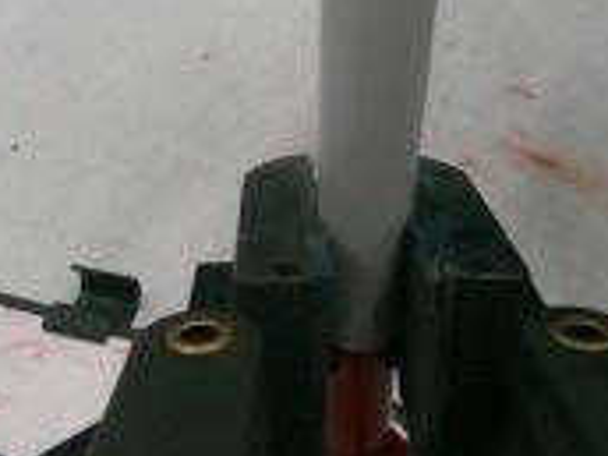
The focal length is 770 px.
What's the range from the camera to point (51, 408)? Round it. 25 cm
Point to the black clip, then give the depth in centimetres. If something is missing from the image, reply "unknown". (93, 305), 28 cm
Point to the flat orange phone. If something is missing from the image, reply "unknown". unknown
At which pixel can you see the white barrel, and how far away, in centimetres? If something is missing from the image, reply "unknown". (380, 61), 9 cm
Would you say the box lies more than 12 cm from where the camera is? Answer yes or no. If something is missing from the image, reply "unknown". unknown
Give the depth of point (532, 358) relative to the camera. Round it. 7 cm
